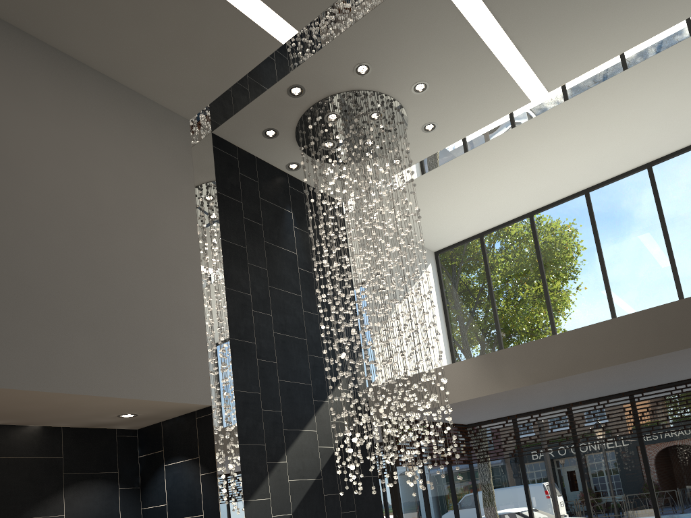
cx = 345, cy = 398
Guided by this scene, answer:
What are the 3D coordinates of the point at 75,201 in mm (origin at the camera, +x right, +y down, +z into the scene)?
(-2307, -1686, 4967)

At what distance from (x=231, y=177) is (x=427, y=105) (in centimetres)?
233

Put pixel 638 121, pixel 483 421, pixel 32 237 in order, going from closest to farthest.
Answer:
pixel 32 237 < pixel 638 121 < pixel 483 421

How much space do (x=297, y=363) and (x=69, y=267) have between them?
8.89 feet

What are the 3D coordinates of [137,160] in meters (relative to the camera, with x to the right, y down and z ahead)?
(-1.99, -2.29, 5.59)

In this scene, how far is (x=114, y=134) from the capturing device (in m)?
5.44

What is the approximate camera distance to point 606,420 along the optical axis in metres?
8.35

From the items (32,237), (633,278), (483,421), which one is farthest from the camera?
(483,421)

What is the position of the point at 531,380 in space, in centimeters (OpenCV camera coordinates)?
(214, -21, 670)

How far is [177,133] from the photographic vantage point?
19.9 ft

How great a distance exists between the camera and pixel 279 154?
7.01 m

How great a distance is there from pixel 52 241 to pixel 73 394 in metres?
1.27

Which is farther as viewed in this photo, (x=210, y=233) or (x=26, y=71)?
(x=210, y=233)

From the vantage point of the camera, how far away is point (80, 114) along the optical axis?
520 centimetres

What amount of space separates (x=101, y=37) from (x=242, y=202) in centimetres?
204

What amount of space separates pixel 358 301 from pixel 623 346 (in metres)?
2.86

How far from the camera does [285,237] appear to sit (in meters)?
7.12

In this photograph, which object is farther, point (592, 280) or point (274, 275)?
point (592, 280)

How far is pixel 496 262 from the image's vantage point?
959cm

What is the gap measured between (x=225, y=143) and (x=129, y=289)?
2.45m

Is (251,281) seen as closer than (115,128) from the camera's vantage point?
No

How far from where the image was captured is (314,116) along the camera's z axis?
6420 mm

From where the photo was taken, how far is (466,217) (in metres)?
9.20
